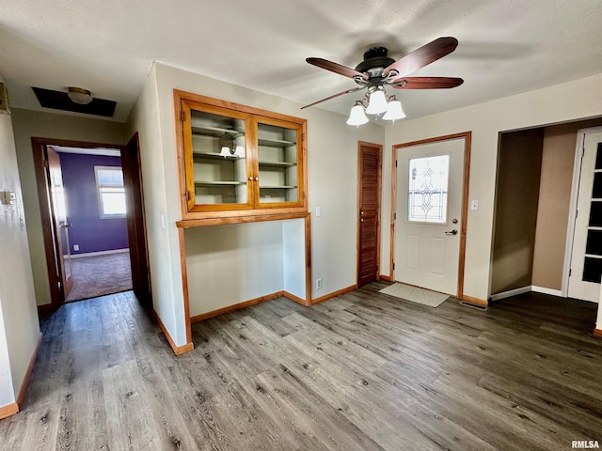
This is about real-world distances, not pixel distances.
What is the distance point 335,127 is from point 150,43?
7.15 ft

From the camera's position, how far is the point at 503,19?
160cm

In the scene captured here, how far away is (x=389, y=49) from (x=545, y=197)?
3.31m

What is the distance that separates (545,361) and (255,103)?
3.47m

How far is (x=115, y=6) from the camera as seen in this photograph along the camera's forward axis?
1.47m

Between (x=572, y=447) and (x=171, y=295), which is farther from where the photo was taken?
(x=171, y=295)

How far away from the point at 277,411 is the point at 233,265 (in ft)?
6.02

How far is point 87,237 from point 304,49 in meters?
7.20

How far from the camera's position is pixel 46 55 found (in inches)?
76.7

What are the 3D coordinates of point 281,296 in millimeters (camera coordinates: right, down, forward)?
(-272, 1002, 3719)

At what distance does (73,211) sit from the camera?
6.30m

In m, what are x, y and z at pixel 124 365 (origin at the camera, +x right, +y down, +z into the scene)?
(-1.48, 1.18, 2.21)

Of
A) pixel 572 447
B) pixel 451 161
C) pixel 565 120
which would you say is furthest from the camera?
pixel 451 161

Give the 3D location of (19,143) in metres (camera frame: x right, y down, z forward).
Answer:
(-3.32, -0.97, 3.11)

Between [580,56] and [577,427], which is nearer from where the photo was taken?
[577,427]

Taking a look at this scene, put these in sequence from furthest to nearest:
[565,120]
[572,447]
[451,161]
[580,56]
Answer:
[451,161]
[565,120]
[580,56]
[572,447]

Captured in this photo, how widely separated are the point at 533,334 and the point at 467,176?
1.84 metres

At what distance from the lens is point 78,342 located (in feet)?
8.52

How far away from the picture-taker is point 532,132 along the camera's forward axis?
3451 millimetres

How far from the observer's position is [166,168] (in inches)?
86.2

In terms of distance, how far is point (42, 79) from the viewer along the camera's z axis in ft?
7.59

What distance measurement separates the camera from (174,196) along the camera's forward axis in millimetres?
2246

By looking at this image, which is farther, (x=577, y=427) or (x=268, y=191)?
(x=268, y=191)
